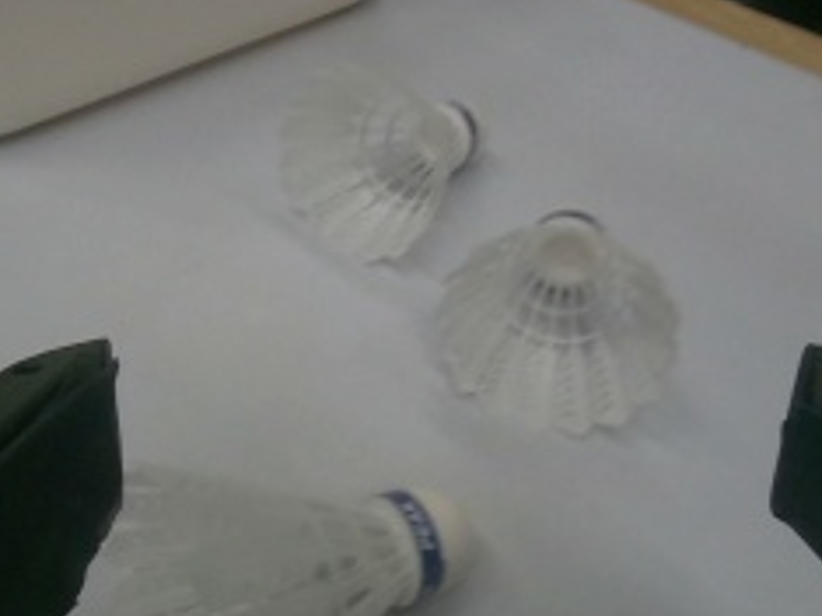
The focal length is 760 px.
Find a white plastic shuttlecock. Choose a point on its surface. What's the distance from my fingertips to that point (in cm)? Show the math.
Where the fingertips would meet: at (429, 383), depth ≈ 11.2 cm
White plastic shuttlecock: at (379, 145), depth ≈ 27.1 cm
Forward = object depth − fingertip depth = 27.1 − 11.2 = 15.9 cm
Right of the fingertips ≈ -0.5 cm
Down from the fingertips ≈ -7.5 cm
Distance = √(forward² + right² + down²) = √(15.9² + (-0.5)² + (-7.5)²) = 17.6 cm
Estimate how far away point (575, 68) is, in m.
0.364
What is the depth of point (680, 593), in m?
0.193
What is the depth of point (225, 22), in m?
0.320
